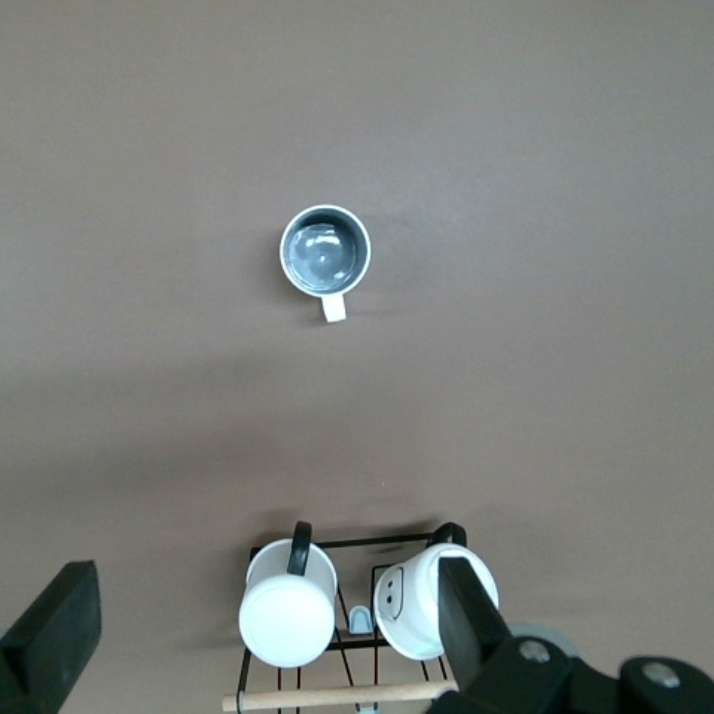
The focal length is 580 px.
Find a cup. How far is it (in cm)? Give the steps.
Position in the image: (289, 621)
Opposite edges: (245, 591), (333, 597)
Apparent size = sqrt((333 - 245)**2 + (597 - 591)**2) = 88 px
Actual size ~ 7.8 cm
Distance from the camera = focal length * actual size / apparent size = 580 * 7.8 / 88 = 51.4 cm
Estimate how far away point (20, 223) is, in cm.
61.6
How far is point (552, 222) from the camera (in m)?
0.605
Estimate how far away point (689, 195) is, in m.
0.598
